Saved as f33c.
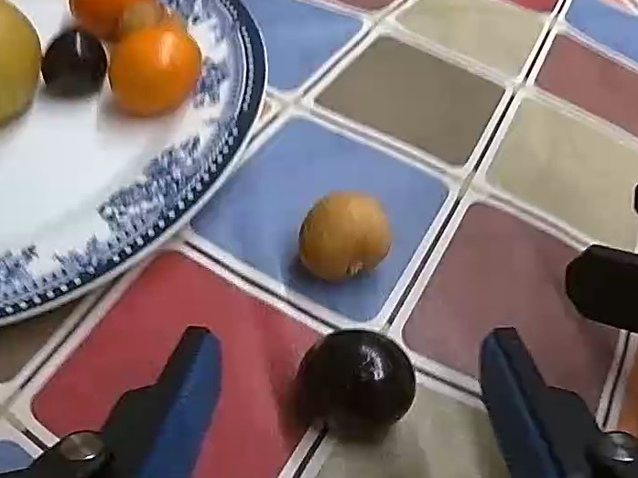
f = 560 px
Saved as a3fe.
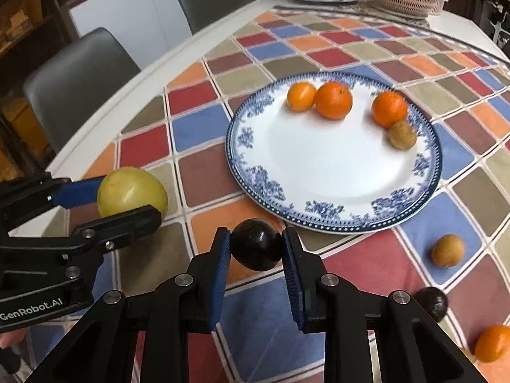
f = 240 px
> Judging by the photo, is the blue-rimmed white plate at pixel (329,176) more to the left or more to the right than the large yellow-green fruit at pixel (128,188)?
right
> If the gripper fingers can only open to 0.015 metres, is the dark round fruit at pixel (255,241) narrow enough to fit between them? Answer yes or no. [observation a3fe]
no
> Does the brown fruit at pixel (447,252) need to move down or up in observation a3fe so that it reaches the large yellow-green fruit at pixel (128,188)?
up
